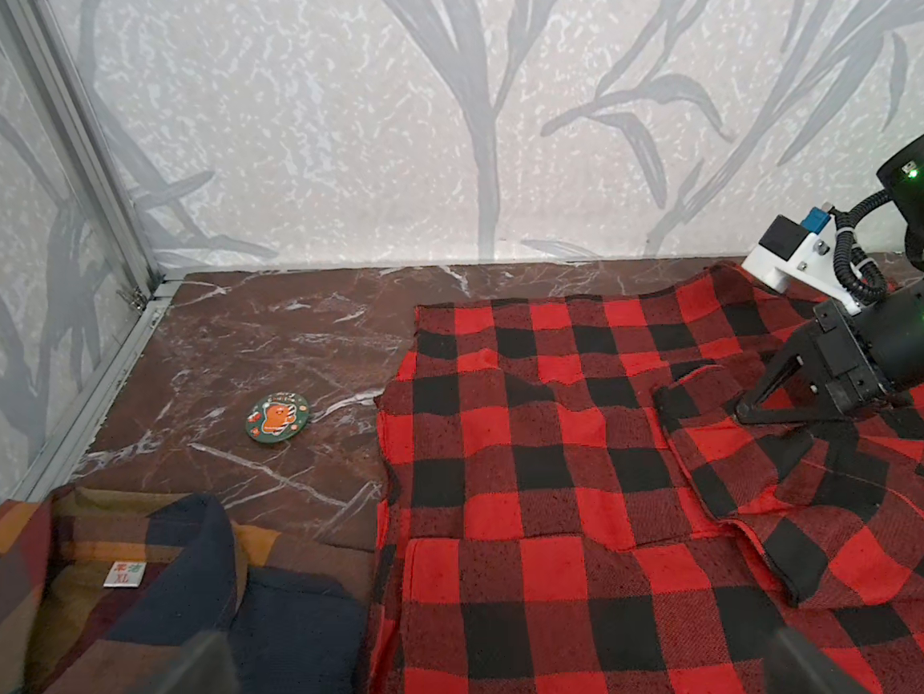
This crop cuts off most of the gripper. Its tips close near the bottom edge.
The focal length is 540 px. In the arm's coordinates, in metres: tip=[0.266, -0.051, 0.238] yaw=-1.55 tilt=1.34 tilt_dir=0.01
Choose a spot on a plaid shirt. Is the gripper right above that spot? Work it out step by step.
Plaid shirt: at (63, 627)
Going straight down, the gripper lands: below the picture
Error right in the picture ≈ -0.224 m
Error up in the picture ≈ 0.099 m
Picture right, in the arm's axes = (cos(yaw), sin(yaw)) = (cos(-1.55), sin(-1.55)) = (0.021, -1.000)
Picture up, in the arm's axes = (-sin(yaw), cos(yaw)) = (1.000, 0.021)
Move = error right · picture right + error up · picture up = -0.224 · (0.021, -1.000) + 0.099 · (1.000, 0.021) = (0.094, 0.226) m
Goal = tip + move = (0.266, -0.051) + (0.094, 0.226) = (0.360, 0.175) m
Distance to move = √(0.094² + 0.226²) = 0.245 m
Lined up (within 0.02 m)? 0.245 ≥ 0.02, so no
